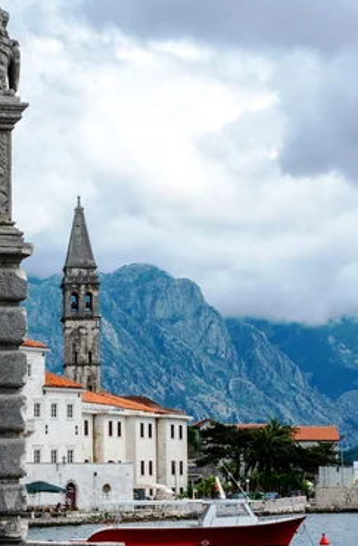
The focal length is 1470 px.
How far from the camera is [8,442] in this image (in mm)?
11618

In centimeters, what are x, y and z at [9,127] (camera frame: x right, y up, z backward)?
(-140, 120, -1215)

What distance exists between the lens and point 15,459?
11.6m

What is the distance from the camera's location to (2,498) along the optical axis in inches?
454

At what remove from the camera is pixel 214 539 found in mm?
77298

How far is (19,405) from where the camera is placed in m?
11.8

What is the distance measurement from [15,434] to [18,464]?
0.25 metres

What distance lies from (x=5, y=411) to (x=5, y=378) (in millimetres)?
259

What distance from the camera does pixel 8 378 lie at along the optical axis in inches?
461

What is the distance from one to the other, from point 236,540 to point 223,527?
1.27 meters

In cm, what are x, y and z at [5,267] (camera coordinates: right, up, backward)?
(-141, 5, -1188)

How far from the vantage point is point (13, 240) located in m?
11.9

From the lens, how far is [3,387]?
461 inches

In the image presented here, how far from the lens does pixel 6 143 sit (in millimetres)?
12191

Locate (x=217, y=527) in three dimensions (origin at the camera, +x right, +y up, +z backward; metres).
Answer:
(2.02, -13.43, -76.82)
